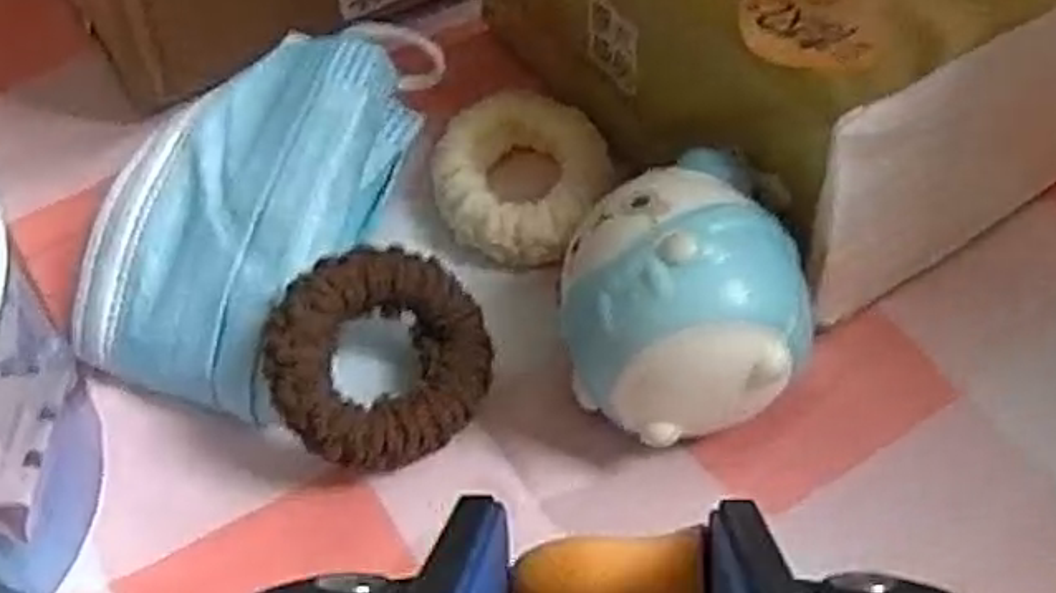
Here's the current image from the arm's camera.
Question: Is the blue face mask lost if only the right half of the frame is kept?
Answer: yes

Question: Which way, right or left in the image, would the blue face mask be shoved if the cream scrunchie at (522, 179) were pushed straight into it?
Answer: left

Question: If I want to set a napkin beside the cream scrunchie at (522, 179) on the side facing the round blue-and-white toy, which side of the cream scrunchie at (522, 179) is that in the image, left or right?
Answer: right

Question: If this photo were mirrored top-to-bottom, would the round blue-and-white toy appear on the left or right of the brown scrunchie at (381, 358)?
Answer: right

